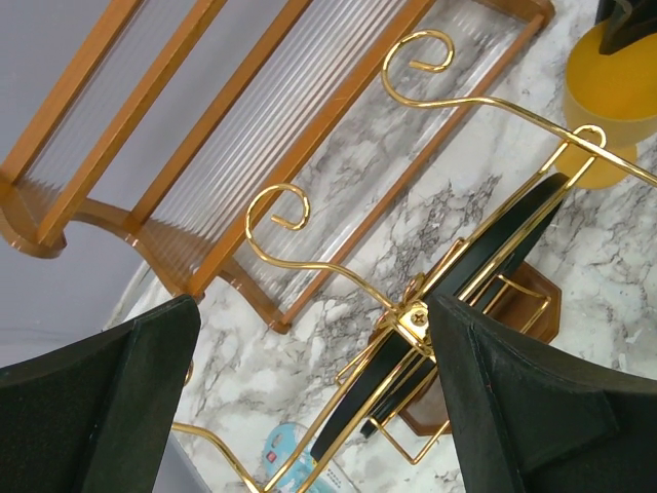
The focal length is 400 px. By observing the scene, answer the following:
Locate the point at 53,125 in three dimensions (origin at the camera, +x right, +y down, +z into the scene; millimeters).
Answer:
(-232, -105, 331)

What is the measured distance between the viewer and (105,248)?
0.604 m

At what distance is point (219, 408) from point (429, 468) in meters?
0.289

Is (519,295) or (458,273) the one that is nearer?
(458,273)

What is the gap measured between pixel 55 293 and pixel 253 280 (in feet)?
0.987

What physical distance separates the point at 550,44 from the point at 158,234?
1.658ft

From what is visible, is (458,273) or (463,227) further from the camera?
(463,227)

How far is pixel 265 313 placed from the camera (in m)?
0.504

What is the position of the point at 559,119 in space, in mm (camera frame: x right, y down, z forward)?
(253, -147, 444)

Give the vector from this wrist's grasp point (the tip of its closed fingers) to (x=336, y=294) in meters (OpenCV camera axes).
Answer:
(0.012, 0.035, 0.365)

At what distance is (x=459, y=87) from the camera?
497 mm

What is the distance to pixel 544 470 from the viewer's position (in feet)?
0.235

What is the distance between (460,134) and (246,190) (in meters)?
0.302

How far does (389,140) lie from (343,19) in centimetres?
19.6

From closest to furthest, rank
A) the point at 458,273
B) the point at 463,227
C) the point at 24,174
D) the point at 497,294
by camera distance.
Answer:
the point at 458,273
the point at 24,174
the point at 497,294
the point at 463,227

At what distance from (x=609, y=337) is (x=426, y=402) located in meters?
0.192

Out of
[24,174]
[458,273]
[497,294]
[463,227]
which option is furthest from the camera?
[463,227]

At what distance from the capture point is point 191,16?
280 mm

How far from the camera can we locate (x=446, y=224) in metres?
0.474

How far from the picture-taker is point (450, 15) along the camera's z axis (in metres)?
0.518

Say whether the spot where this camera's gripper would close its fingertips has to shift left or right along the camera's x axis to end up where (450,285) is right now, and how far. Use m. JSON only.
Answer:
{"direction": "right", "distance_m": 0.061}

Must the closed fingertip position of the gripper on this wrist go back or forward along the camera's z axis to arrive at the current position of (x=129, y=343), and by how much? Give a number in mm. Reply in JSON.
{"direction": "back", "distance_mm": 51}

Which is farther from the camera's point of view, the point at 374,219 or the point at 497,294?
the point at 374,219

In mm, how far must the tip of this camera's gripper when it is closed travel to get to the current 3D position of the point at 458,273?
74

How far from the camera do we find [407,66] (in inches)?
20.89

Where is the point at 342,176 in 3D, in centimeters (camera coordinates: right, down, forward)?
(1.3, -10.1, 54.1)

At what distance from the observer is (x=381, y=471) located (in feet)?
1.485
